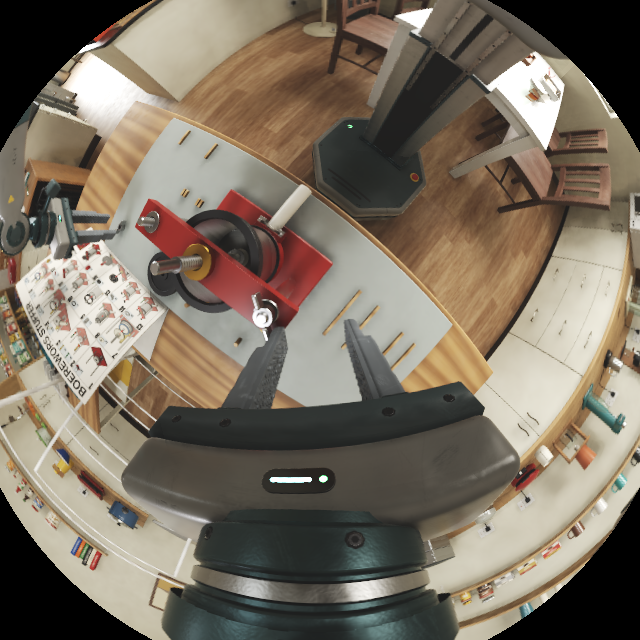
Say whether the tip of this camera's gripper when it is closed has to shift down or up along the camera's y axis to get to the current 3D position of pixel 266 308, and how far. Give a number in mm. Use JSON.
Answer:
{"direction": "up", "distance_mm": 24}

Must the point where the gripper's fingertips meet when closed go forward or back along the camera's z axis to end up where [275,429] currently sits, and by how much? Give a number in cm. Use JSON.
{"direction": "back", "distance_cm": 14.3}

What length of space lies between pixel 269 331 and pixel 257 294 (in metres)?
0.035

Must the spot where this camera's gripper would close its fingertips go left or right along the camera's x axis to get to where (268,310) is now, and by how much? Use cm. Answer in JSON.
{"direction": "left", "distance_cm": 4.1}

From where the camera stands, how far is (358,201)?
0.873m

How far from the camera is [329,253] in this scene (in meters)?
0.398

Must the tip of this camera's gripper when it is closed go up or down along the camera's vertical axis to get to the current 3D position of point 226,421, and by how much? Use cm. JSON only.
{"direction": "down", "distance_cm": 2.3}

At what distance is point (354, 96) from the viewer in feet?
2.825

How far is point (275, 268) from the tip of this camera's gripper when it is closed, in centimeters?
18.2

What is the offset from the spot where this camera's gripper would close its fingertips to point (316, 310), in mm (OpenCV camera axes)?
(-2, -33, 223)

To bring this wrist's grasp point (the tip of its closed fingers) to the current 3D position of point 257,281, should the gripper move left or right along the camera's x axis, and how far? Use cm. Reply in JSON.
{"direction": "left", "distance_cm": 5.5}

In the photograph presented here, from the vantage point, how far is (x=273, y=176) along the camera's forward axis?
34.9 centimetres

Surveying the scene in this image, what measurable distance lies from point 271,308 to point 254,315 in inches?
0.68

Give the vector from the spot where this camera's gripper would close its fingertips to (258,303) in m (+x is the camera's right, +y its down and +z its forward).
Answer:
(-0.048, -0.028, -0.027)

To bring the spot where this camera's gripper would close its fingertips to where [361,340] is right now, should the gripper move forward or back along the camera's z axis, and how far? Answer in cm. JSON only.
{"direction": "back", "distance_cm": 5.6}

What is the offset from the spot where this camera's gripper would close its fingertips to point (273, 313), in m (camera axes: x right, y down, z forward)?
(-0.038, -0.020, -0.012)

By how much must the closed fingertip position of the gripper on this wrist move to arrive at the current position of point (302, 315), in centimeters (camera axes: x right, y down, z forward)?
(-3.0, -2.3, 22.6)

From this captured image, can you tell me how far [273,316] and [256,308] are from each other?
19 millimetres

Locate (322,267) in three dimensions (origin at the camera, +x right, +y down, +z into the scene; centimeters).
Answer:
(0.5, -9.6, 38.8)

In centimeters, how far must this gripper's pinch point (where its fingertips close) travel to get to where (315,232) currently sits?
25.2
